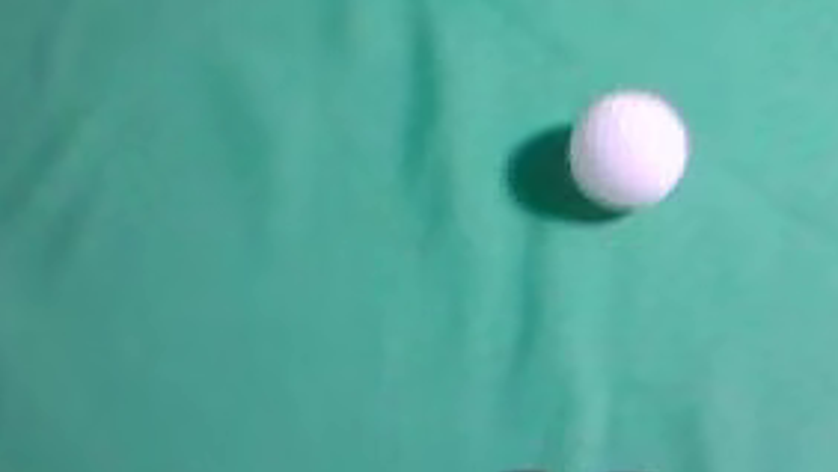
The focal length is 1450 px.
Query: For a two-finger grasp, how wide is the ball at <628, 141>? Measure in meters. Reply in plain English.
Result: The width across the ball at <628, 141> works out to 0.041 meters.
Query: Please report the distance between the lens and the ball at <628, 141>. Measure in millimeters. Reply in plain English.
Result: The camera sees the ball at <628, 141> at a depth of 499 millimeters.
